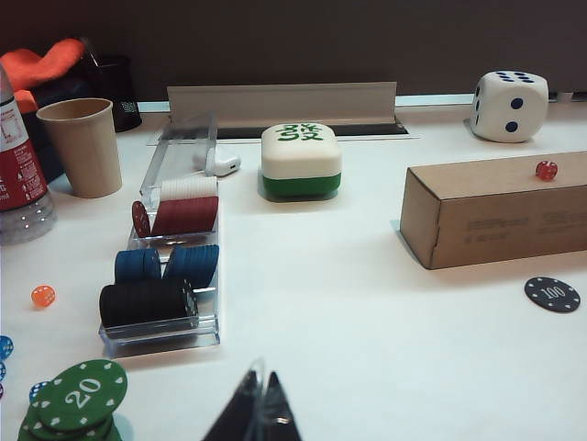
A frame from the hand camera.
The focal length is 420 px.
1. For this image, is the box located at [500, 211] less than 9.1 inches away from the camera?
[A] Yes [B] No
[B] No
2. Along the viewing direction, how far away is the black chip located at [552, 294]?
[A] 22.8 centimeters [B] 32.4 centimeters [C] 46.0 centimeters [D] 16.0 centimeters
[B] 32.4 centimeters
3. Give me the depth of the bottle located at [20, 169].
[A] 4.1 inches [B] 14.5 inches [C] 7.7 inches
[B] 14.5 inches
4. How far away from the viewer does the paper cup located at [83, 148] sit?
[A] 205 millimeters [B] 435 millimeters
[B] 435 millimeters
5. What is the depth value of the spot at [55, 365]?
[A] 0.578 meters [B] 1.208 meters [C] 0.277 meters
[C] 0.277 meters
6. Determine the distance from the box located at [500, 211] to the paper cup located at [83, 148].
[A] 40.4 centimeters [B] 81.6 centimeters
[A] 40.4 centimeters
